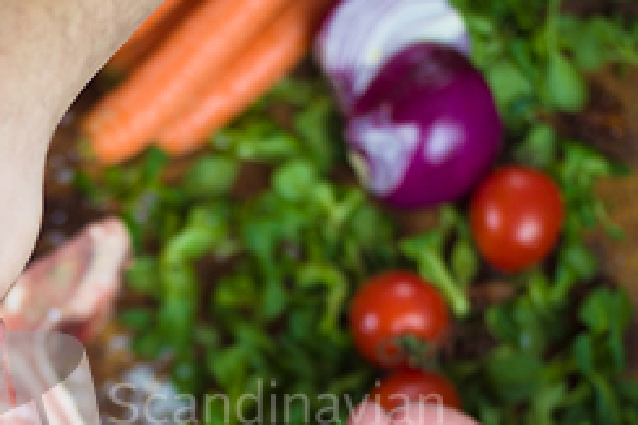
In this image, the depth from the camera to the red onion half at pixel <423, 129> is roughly 644 mm.
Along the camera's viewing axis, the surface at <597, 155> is 677 mm out.
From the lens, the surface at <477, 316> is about 678 mm away.
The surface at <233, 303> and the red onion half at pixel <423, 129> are 112 mm apart.
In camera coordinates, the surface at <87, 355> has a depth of 679 mm.
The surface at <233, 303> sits 670 mm from the camera.
